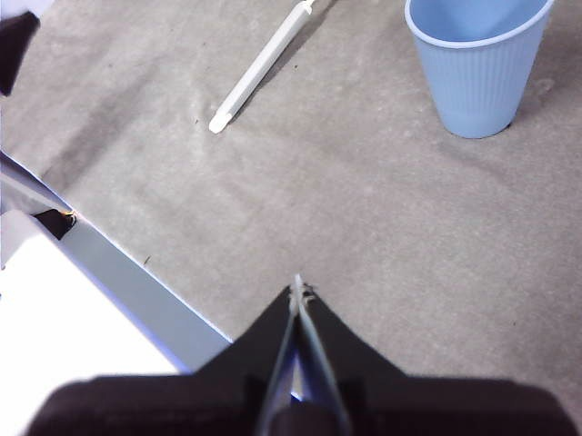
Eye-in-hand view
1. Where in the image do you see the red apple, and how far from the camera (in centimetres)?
No red apple visible.
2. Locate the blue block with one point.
Not in this picture.
3. How far does the cup at (477, 64) lie from the point of view of this shot (centimetres)?
22.9 centimetres.
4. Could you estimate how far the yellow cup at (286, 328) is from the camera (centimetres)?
Can't see any yellow cup.
5. Where in the image do you see the brush handle, and how far from the camera (in centimetres)?
(259, 68), 42.5 centimetres
